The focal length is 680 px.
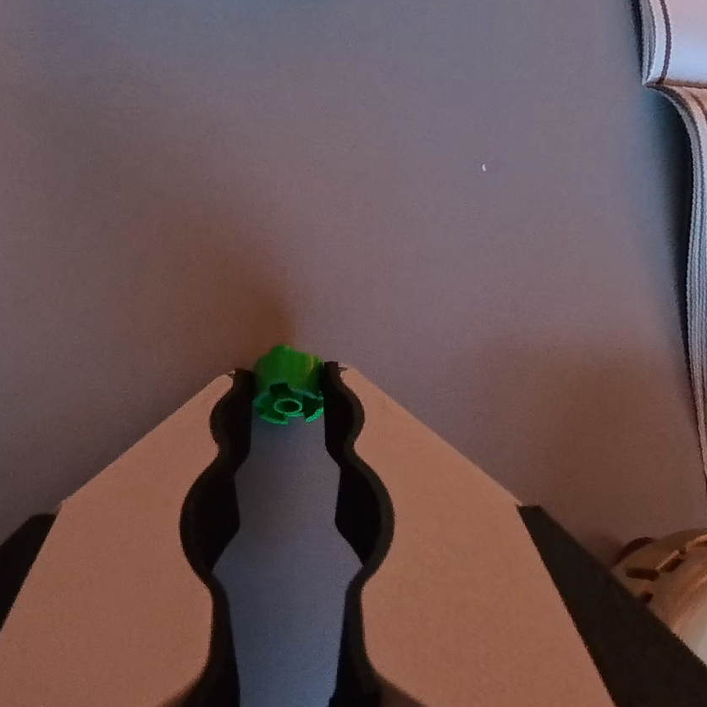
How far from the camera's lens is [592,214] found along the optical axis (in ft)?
0.714

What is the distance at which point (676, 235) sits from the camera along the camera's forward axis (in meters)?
0.233

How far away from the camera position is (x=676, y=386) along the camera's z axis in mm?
221

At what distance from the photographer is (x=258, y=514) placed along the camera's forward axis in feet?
0.495

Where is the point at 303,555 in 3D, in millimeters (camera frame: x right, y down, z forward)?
(-12, 48, 154)

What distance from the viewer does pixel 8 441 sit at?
0.130 meters

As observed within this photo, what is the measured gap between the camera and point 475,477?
0.334 ft

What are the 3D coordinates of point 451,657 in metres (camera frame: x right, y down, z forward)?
(0.011, 0.034, 0.072)

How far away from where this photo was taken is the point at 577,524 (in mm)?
193

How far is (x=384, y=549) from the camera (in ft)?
0.284

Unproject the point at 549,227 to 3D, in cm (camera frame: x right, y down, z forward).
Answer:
(5.6, -3.4, 20.9)

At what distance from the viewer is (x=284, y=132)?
0.572 ft
